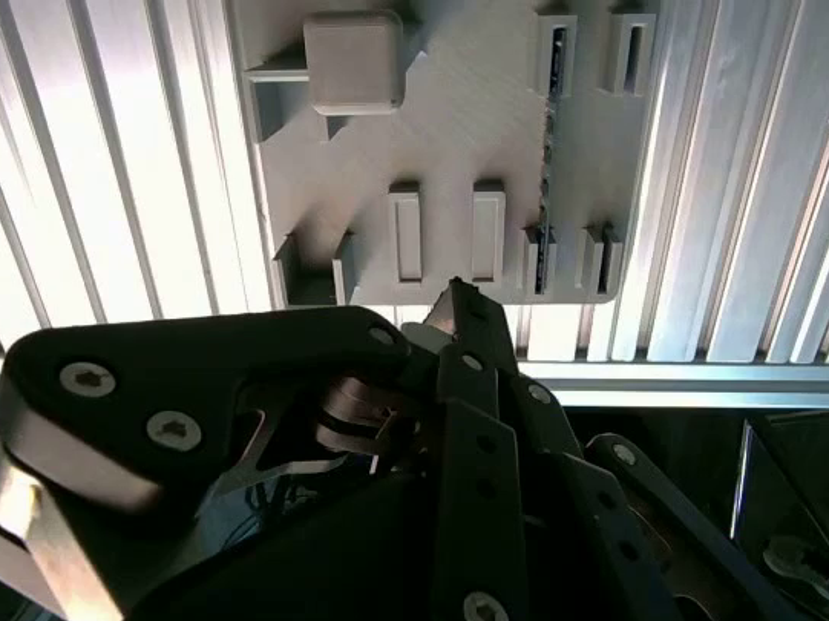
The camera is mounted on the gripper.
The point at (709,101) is 0.0 cm above the work surface.
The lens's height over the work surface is 34.7 cm.
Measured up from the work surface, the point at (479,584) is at 30.1 cm.
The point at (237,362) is 27.0 cm above the work surface.
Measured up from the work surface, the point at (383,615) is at 30.4 cm.
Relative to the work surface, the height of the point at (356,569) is 29.8 cm.
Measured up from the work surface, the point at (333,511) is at 29.0 cm.
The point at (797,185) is 0.0 cm above the work surface.
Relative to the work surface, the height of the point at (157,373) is 27.9 cm.
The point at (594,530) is 28.5 cm above the work surface.
